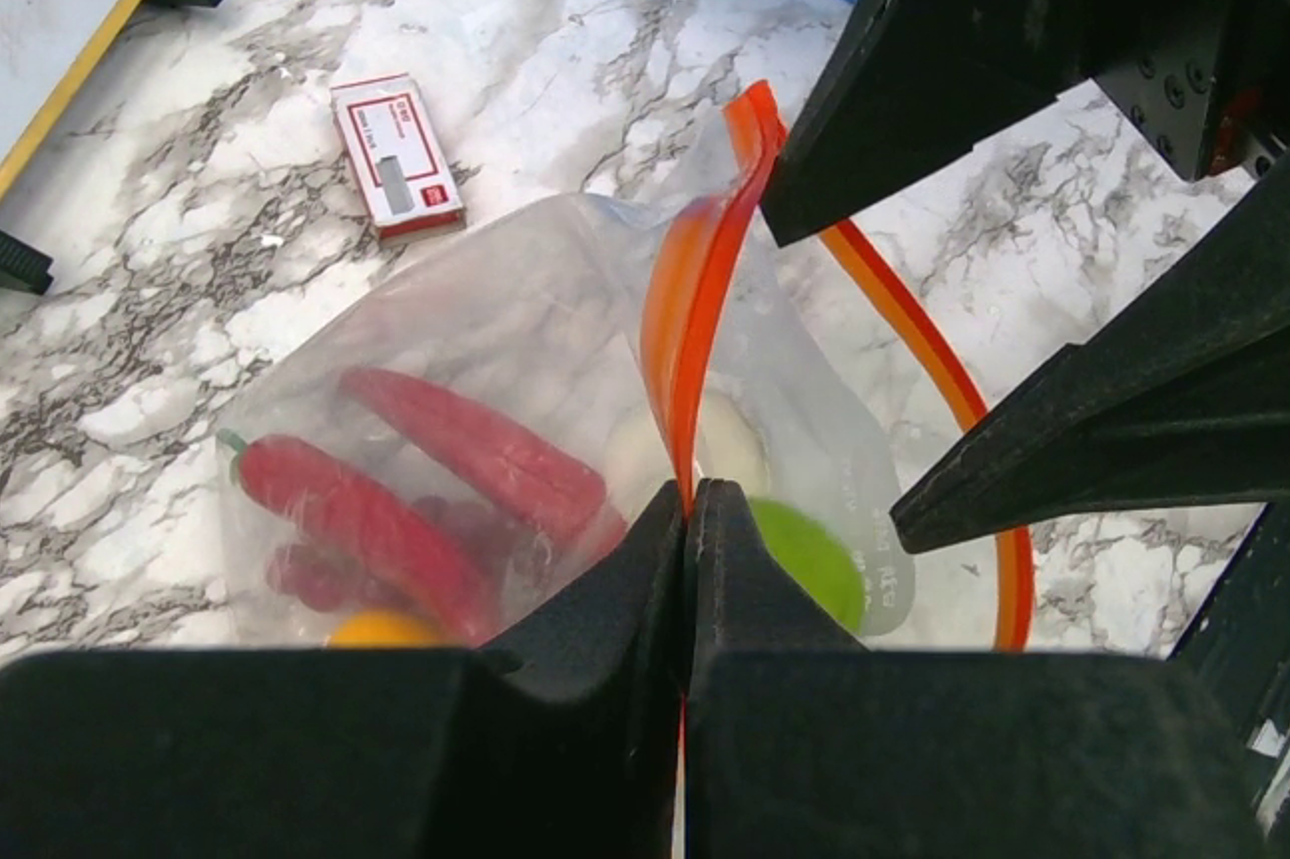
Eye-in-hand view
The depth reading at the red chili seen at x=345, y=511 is 29.0cm.
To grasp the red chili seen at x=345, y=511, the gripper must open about 2.4cm.
